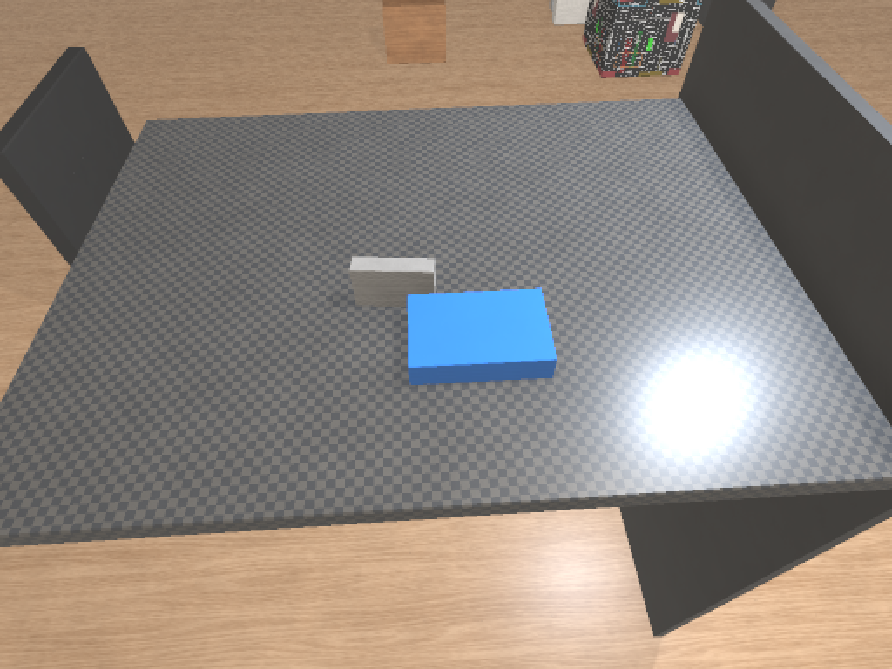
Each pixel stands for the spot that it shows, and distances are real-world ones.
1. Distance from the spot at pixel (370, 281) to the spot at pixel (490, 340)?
15.8 centimetres
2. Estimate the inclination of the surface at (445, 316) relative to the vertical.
90 deg
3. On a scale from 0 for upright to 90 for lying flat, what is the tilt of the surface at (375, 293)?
0 deg
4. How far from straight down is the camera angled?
38 deg
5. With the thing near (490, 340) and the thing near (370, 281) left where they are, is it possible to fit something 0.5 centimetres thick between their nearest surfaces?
yes
